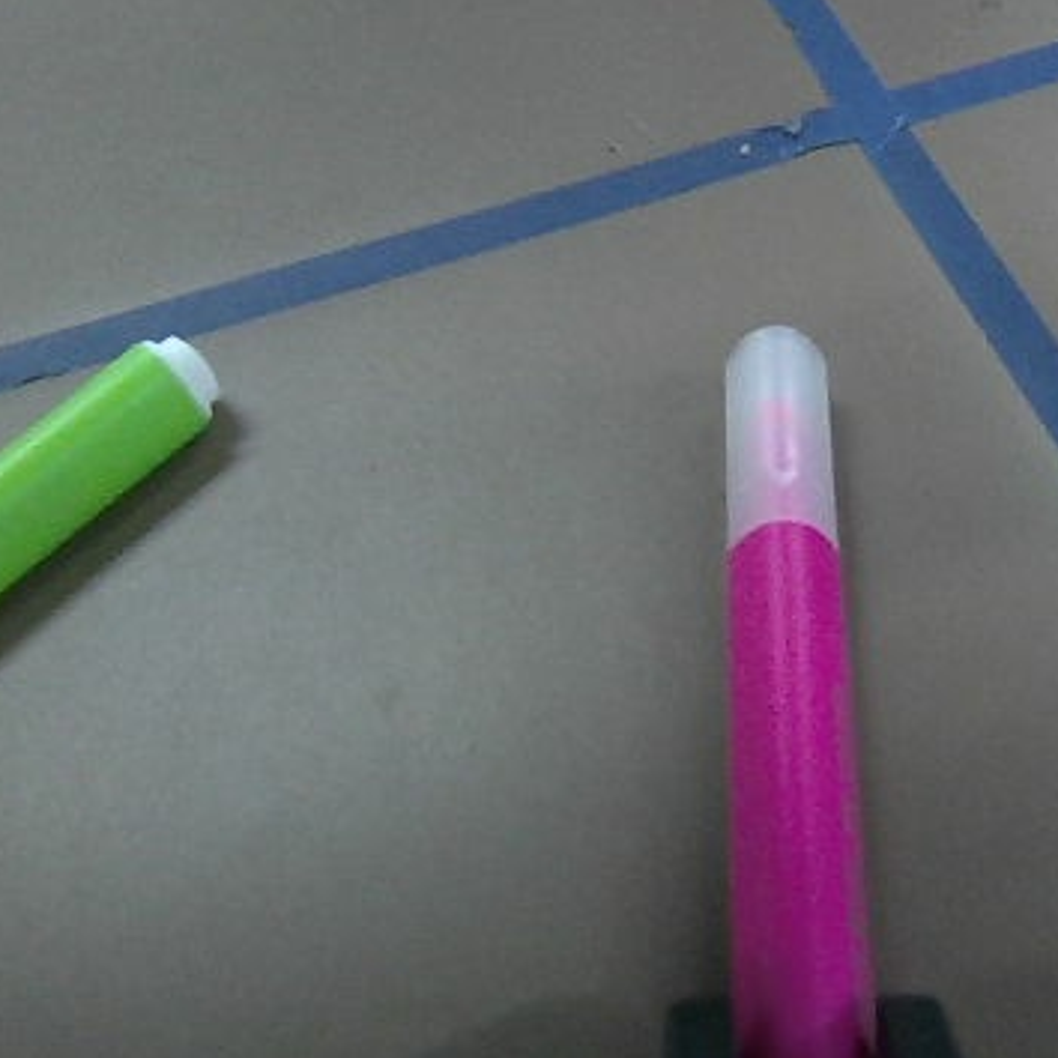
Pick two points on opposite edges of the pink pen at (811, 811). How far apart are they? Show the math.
True span ≈ 1.5 cm
Edges: (733, 817), (855, 809)
Span in the image = sqrt((855 - 733)^2 + (817 - 809)^2) = 122 px
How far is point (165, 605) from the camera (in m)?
0.20
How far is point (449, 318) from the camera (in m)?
0.23
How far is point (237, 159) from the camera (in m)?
0.25
